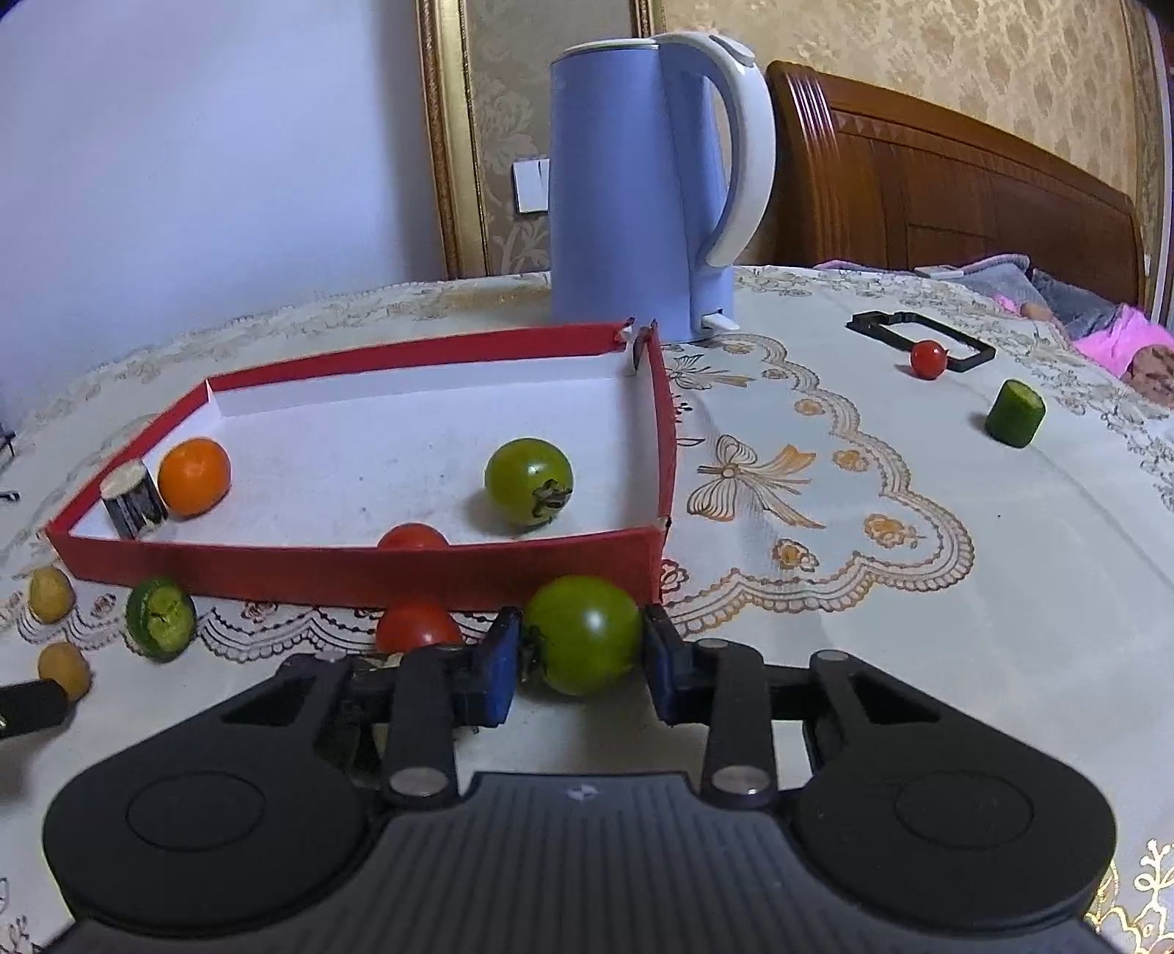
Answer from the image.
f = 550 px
Q1. distance the blue kettle at (638, 183) and the small red tomato at (928, 359)
Use cm. Leave out the unit.
A1. 23.1

Q2. Planning a pinch grasp on the green tomato at (528, 481): how wide is it? Use cm. Leave out the unit.
A2. 3.3

Q3. Depth-wise, the green tomato at (528, 481) or the small red tomato at (928, 359): which comes first?
A3. green tomato

